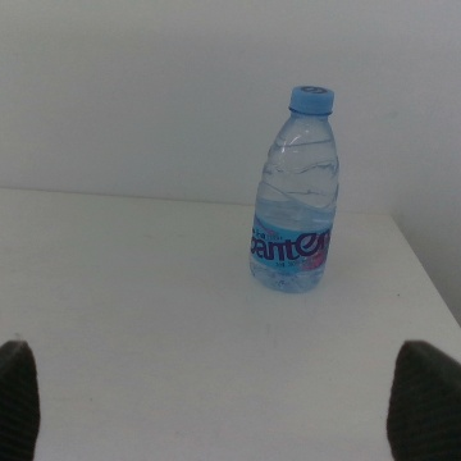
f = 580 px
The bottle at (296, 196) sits 45 cm from the camera.
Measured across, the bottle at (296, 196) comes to 6 cm.
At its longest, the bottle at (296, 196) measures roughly 17 cm.
